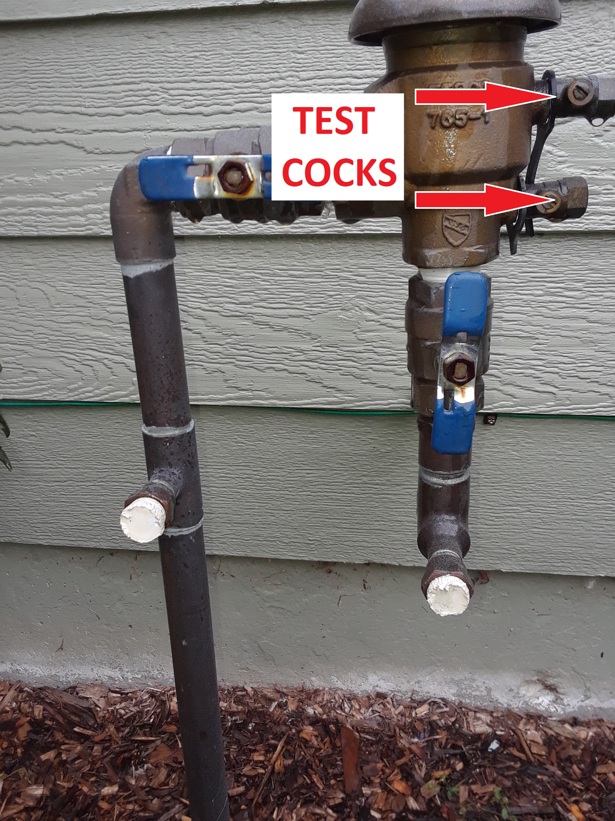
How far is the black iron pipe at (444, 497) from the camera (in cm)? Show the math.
Endpoints: (423, 417), (426, 595)
Physical size ≈ 10.5 cm
Size in the image = √((426 - 423)² + (595 - 417)²) = 178 px
Focal length ≈ 710 px
Depth = focal length · physical size / size in the image = 710 · 10.5 / 178 = 41.9 cm
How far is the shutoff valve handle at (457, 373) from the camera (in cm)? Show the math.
Endpoints: (468, 272), (451, 453)
Physical size ≈ 9.4 cm
Size in the image = √((468 - 451)² + (453 - 272)²) = 182 px
Depth = focal length · physical size / size in the image = 710 · 9.4 / 182 = 36.7 cm
